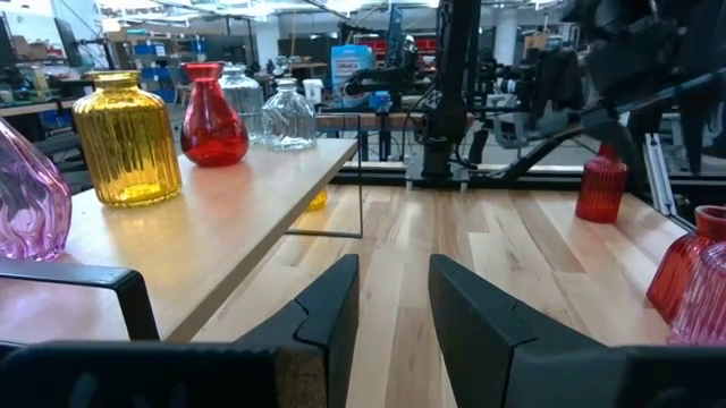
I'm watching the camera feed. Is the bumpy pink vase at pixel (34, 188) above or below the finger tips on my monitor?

The bumpy pink vase at pixel (34, 188) appears above the finger tips in the frame.

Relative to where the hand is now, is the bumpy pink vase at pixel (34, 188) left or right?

Left, no doubt.

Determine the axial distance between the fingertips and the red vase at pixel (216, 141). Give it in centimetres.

27.0 centimetres forward.

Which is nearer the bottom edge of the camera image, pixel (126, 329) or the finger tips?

Pixel (126, 329) is nearer the bottom of the camera image than the finger tips.

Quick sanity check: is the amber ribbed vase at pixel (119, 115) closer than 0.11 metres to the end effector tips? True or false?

false

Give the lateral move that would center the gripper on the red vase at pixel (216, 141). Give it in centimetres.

Around 16.1 centimetres left.

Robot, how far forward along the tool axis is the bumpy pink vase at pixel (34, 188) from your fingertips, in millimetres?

80 millimetres or so.

